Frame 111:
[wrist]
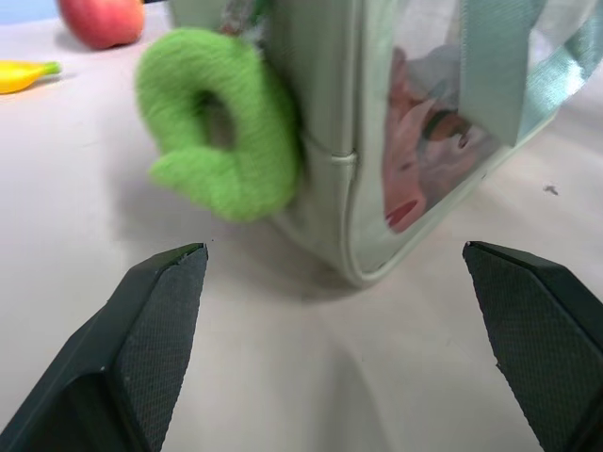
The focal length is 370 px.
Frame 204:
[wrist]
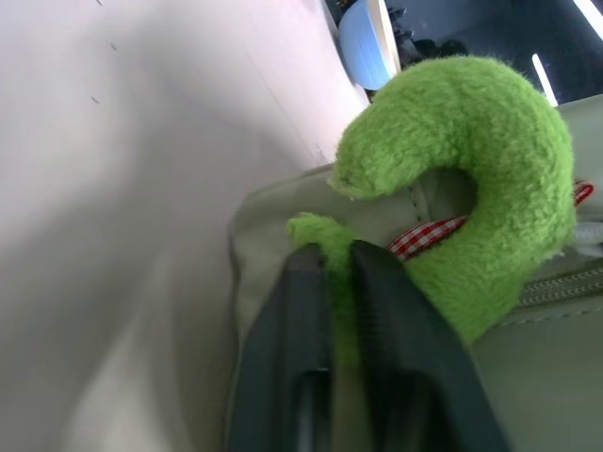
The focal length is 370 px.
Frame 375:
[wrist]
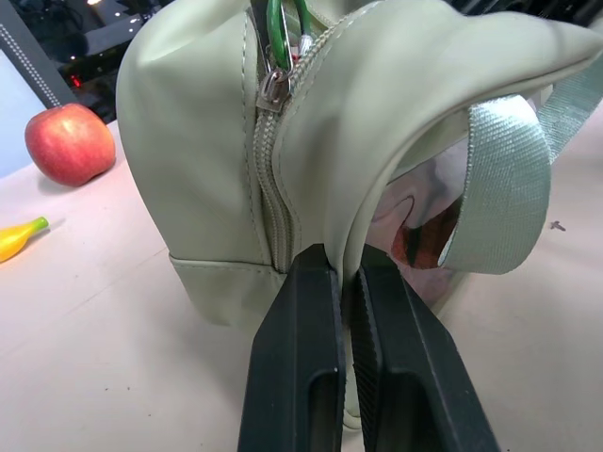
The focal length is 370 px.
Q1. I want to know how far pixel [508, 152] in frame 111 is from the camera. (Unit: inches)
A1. approximately 9.3 inches

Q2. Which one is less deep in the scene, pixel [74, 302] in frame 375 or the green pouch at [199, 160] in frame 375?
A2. the green pouch at [199, 160] in frame 375

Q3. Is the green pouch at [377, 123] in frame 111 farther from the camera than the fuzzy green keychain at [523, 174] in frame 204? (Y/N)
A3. Y

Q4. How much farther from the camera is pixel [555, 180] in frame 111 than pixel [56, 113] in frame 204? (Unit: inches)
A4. 5.3 inches

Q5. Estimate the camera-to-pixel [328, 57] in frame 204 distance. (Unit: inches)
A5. approximately 17.0 inches

